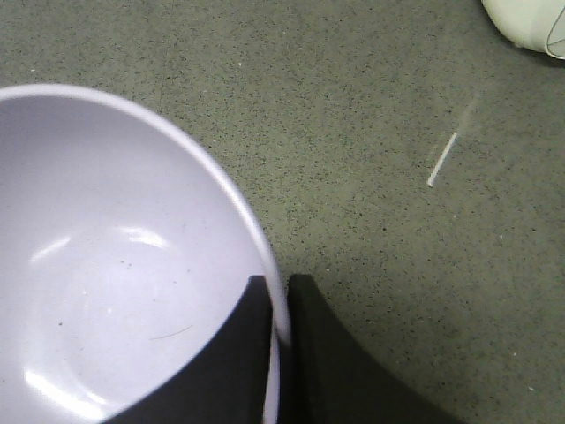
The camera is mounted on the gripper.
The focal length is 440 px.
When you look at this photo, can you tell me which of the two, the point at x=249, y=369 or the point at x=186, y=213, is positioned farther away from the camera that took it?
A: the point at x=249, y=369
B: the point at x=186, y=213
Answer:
B
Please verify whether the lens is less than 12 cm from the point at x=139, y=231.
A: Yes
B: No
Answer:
B
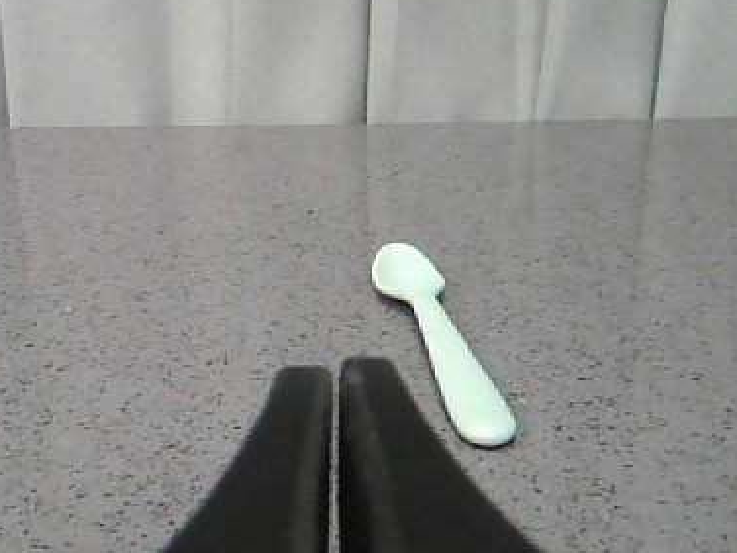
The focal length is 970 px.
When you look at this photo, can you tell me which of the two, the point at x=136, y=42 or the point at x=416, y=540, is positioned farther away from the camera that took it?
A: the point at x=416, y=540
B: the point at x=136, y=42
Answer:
B
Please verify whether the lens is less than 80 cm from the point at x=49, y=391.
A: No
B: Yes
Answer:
B
